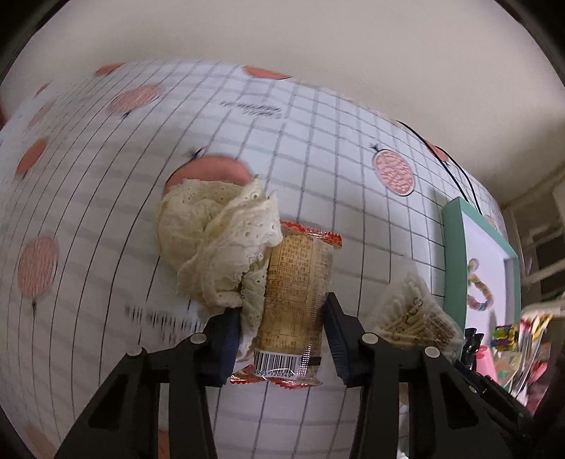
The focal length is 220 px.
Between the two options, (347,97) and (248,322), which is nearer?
(248,322)

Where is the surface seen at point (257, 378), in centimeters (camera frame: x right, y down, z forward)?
(-1.2, 7.1, 9.7)

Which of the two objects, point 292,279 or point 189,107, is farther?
point 189,107

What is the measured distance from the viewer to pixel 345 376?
65 mm

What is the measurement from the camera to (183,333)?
0.118m

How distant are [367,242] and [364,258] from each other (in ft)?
0.047

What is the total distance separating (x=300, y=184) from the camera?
0.577 feet

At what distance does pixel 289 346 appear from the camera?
98 mm

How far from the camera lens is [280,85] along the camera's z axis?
22.5 centimetres

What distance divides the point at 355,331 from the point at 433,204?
8.84 inches

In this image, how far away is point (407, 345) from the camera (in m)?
0.120

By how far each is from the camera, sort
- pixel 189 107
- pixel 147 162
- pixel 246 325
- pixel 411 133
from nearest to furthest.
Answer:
pixel 246 325, pixel 147 162, pixel 189 107, pixel 411 133

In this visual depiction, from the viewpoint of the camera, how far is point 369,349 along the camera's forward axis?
6.8 centimetres

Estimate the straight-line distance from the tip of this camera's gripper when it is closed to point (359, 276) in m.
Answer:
0.068

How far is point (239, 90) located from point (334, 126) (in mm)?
120

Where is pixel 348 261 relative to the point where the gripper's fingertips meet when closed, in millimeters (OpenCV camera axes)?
(52, -20, 31)

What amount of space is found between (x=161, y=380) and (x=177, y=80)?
0.307 meters

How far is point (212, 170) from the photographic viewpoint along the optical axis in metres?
0.162

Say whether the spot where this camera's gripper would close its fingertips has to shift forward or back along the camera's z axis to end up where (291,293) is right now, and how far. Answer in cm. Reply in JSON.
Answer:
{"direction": "back", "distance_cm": 2.2}

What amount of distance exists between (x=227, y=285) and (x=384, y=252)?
13.6 centimetres

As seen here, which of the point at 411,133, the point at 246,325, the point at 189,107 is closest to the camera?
the point at 246,325

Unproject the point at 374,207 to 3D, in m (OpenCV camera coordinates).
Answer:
(0.087, -0.033, 0.187)

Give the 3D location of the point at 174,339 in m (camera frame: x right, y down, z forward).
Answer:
(-0.068, 0.061, 0.115)

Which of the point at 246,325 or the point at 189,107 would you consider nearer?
the point at 246,325

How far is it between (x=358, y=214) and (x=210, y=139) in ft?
0.483

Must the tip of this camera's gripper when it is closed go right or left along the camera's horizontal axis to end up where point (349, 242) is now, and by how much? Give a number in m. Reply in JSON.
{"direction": "right", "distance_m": 0.055}

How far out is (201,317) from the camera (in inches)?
4.91
